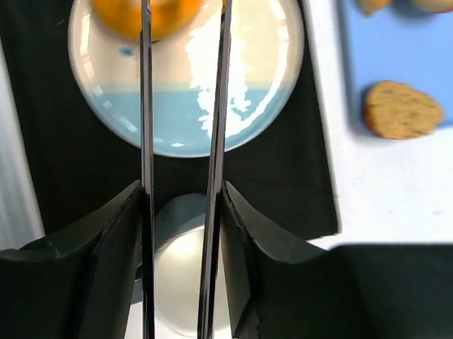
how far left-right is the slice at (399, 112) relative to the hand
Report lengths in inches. Right by 8in.
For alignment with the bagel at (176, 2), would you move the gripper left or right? Left.
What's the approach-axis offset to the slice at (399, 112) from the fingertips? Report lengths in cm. ~15cm.
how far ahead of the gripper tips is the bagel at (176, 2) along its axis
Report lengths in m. ~0.17m.
